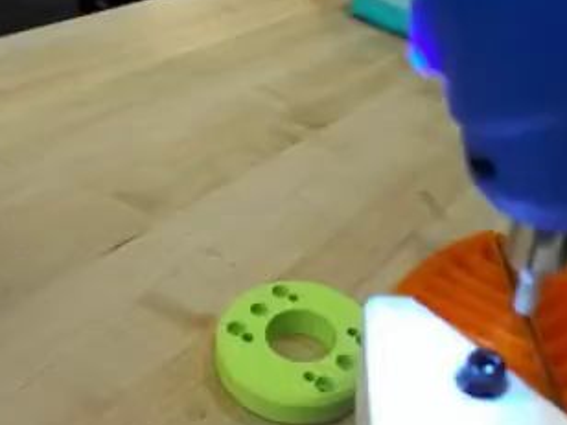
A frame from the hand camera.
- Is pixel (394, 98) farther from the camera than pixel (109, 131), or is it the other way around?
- pixel (394, 98)
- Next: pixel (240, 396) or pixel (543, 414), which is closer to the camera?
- pixel (543, 414)
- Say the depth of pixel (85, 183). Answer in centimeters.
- 46.3 centimetres
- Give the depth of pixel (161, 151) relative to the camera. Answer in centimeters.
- 50.2 centimetres
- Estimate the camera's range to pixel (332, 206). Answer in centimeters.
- 46.9 centimetres
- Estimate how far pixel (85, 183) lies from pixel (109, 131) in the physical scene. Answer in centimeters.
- 7.0 centimetres
